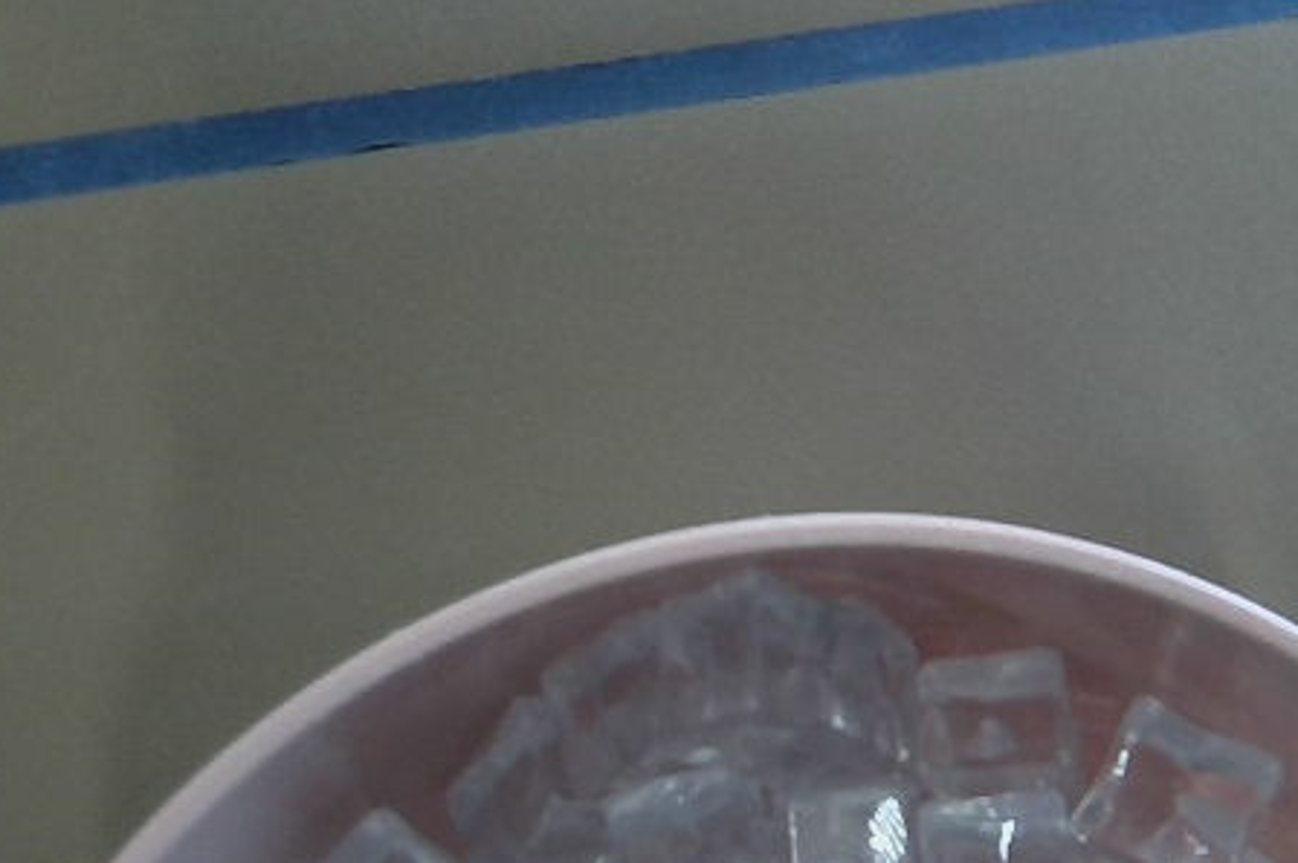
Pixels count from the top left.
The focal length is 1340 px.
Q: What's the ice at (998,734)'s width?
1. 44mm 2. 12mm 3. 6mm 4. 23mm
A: 4
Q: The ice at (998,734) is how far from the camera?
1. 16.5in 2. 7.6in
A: 2
